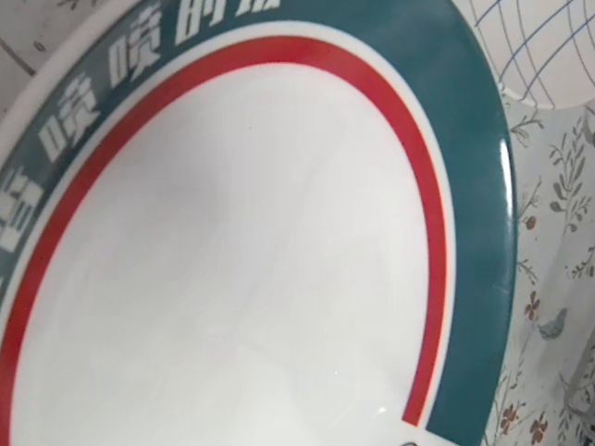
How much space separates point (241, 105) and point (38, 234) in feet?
0.19

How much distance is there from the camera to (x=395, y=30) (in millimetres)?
164

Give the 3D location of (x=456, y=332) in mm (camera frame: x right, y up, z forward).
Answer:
(48, -33, 225)

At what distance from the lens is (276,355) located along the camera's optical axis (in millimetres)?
178

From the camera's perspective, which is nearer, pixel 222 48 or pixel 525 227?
pixel 222 48

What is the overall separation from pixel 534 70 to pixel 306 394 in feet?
0.48

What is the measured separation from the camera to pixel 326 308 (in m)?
0.19

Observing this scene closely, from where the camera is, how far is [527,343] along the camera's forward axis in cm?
32.3

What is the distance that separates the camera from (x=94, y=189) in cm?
11.8

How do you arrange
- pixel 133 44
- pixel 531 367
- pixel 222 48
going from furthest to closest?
pixel 531 367 → pixel 222 48 → pixel 133 44

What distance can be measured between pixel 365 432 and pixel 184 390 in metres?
0.08

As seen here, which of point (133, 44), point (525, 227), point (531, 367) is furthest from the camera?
point (531, 367)

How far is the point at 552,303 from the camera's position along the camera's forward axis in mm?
333

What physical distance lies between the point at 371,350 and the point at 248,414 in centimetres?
4.9

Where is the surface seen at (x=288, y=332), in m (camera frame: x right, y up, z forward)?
(-0.005, -0.029, 0.180)

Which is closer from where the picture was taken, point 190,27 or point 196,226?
point 190,27

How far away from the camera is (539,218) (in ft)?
1.01

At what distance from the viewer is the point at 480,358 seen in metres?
0.23

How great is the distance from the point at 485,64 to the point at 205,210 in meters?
0.09

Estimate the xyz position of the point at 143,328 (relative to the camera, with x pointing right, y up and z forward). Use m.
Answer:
(-0.036, -0.023, 0.139)

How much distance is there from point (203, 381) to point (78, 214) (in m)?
0.06

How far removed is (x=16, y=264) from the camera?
3.99 inches
